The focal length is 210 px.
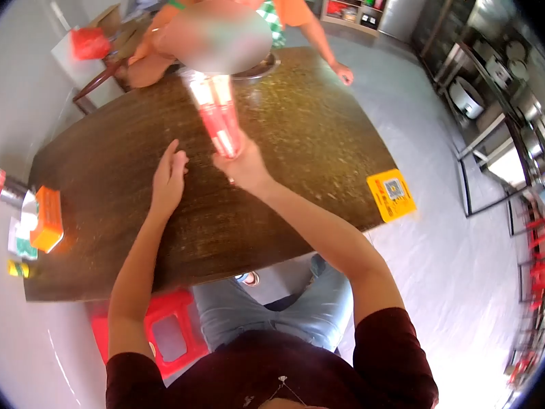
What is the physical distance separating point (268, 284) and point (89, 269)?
2.723 ft

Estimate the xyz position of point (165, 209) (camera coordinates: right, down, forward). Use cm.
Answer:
(-18.1, 1.0, 32.2)

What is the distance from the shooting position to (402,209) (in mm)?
379

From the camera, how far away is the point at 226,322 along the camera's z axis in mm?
519

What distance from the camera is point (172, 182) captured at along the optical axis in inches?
12.85

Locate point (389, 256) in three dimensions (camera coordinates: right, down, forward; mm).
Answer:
(691, 307, 1073)

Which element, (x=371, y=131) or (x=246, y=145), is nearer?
(x=246, y=145)

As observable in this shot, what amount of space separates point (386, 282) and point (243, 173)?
279 millimetres

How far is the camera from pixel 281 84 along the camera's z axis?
46.7cm

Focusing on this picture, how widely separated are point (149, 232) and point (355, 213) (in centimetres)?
36.8

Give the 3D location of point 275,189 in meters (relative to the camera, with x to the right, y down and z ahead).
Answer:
(0.005, -0.024, 0.331)

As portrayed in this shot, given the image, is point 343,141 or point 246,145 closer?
point 246,145

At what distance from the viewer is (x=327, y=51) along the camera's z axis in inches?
26.99

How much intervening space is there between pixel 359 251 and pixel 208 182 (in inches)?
11.32

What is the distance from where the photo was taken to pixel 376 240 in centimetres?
114.4

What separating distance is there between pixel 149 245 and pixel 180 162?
5.97 inches

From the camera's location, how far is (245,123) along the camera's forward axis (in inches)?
16.88

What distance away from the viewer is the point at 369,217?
0.372m

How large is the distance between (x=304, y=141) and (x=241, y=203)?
0.603ft

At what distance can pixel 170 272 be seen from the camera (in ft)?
1.112
